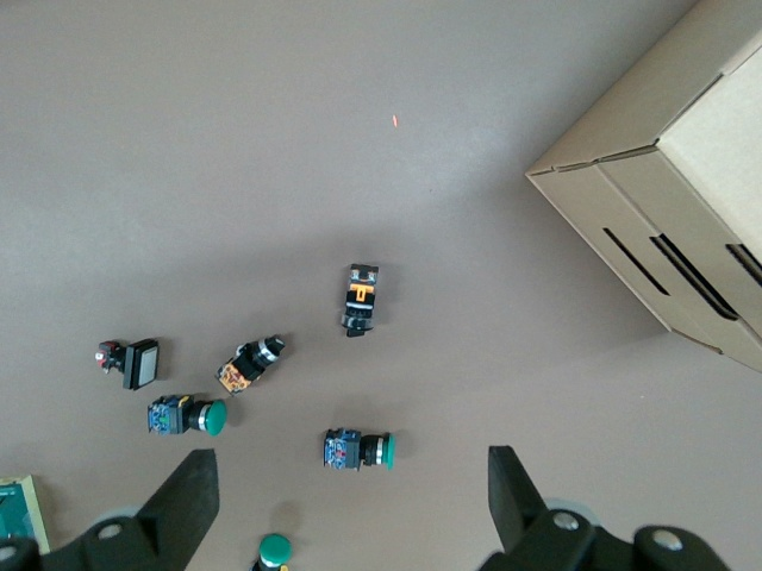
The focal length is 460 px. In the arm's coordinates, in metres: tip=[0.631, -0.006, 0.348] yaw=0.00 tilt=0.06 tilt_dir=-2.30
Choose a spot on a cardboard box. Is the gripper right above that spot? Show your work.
Cardboard box: at (655, 175)
Spot straight below the gripper: (383, 291)
Offset right in the picture ≈ 0.164 m
Offset up in the picture ≈ 0.104 m
Picture right, in the arm's axes = (cos(yaw), sin(yaw)) = (cos(0.00), sin(0.00)) = (1.000, 0.000)
Picture up, in the arm's axes = (-sin(yaw), cos(yaw)) = (0.000, 1.000)
Move = offset right * picture right + offset up * picture up = 0.164 * (1.000, 0.000) + 0.104 * (0.000, 1.000) = (0.164, 0.104) m
New position = tip + move = (0.631, -0.006) + (0.164, 0.104) = (0.795, 0.098) m
Length of the move = sqrt(0.164^2 + 0.104^2) = 0.194 m
Lined up (within 0.02 m)? 0.194 >= 0.02, so no
